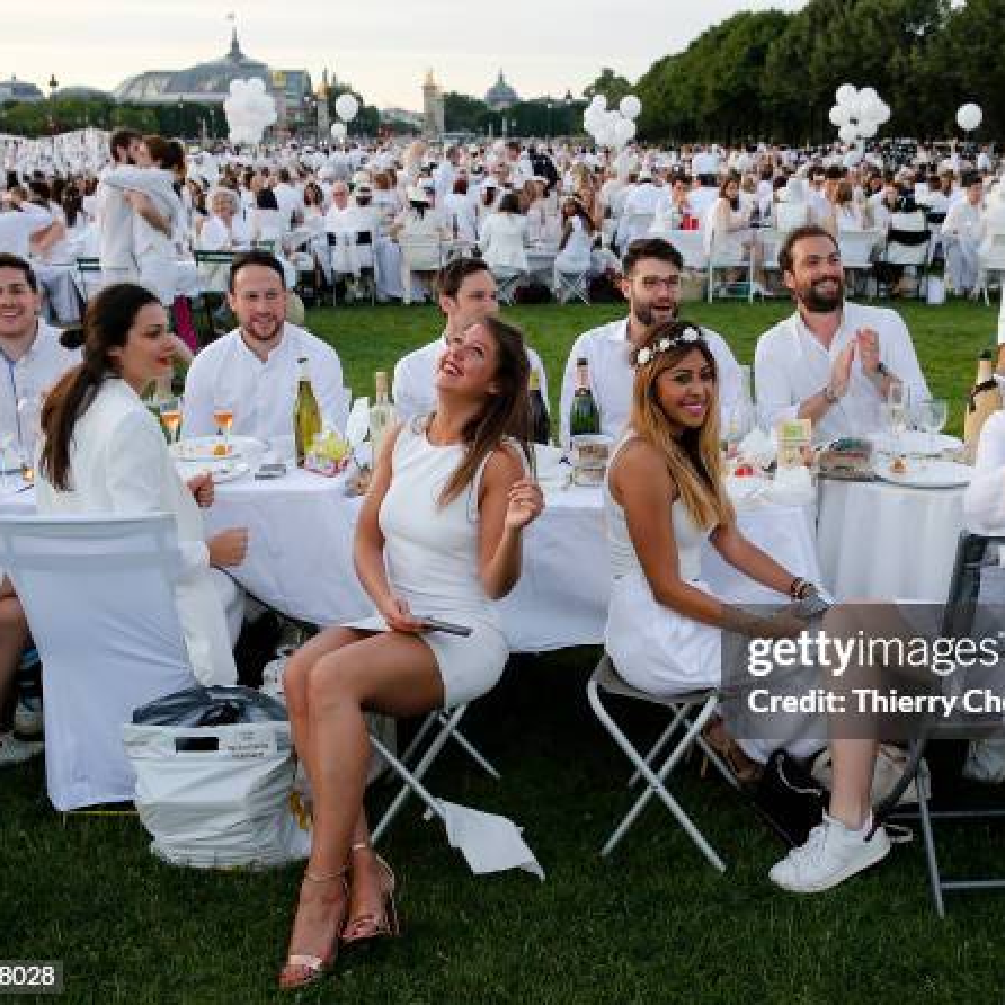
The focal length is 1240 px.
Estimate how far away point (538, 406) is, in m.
4.324
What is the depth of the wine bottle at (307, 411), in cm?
430.5
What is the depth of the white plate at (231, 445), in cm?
428.1
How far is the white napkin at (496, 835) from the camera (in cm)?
328.7
